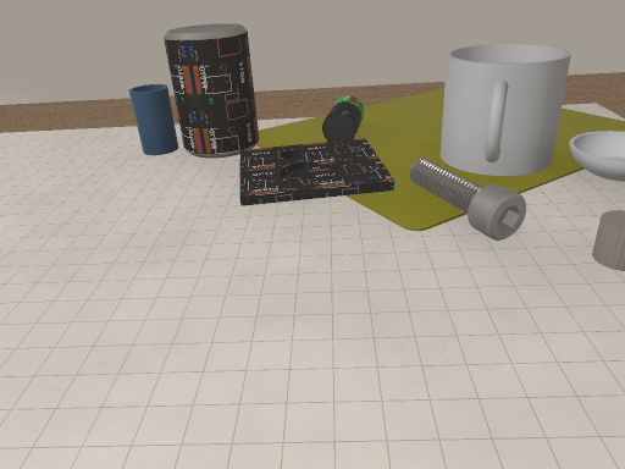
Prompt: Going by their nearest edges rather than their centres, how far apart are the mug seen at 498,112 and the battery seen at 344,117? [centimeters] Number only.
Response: 7.9

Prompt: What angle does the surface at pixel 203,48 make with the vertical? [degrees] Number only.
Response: 0

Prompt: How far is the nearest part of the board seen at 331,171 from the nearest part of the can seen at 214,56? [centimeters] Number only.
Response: 0.9

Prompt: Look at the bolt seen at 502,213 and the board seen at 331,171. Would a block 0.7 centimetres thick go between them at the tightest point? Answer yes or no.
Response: Yes.

